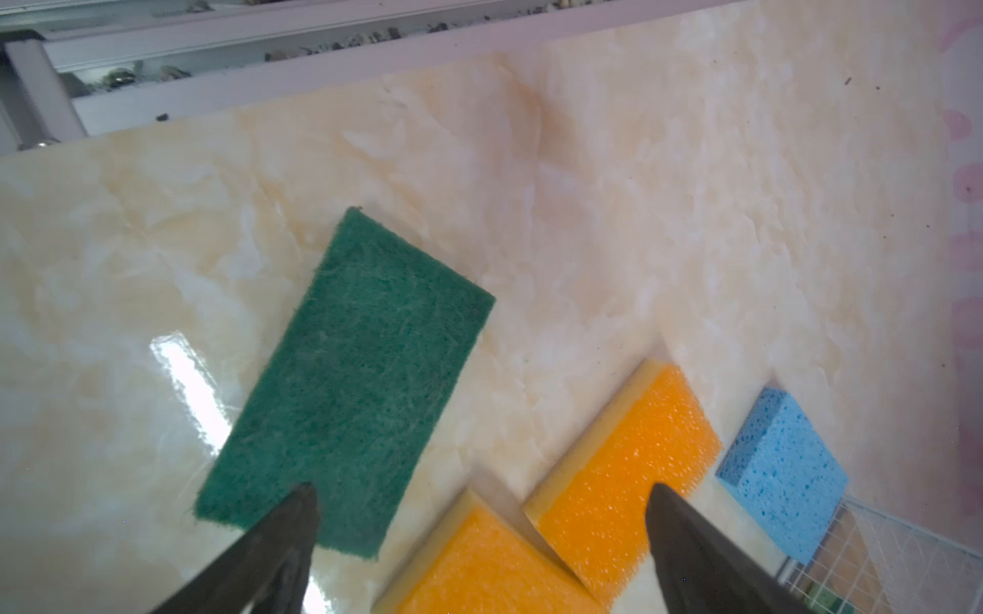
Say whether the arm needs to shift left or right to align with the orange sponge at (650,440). Right.
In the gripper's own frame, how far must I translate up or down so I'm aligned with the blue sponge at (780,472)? Down 4.8 in.
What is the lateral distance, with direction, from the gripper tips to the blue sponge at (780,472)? Right 8.6 in.
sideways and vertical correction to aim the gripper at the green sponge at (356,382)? Left 1.9 in, then up 0.1 in.
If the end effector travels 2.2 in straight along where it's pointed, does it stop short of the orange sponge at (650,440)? Yep.
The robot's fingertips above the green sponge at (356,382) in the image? Nope.
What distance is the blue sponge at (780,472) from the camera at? 9.7 in.
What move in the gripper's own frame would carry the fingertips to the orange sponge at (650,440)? Right 3.8 in, then down 2.4 in, then forward 3.1 in.
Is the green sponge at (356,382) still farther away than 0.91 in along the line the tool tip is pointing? Yep.
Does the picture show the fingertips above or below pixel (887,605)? Above.
